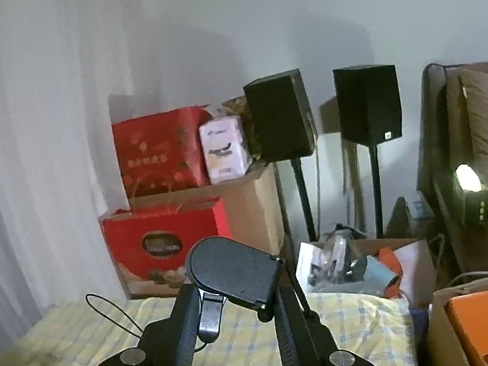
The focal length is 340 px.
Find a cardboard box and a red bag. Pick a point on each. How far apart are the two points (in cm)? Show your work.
Cardboard box: pixel (484, 311), depth: about 29.0 cm
Red bag: pixel (160, 156), depth: about 83.2 cm
Difference across the image: about 53.2 cm
Depth difference = 83.2 - 29.0 = 54.2 cm
Distance = sqrt(difference across the image^2 + depth difference^2) = sqrt(53.2^2 + 54.2^2) = 75.9 cm
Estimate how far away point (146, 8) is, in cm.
108.7
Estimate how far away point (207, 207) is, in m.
0.77
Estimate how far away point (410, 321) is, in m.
0.37
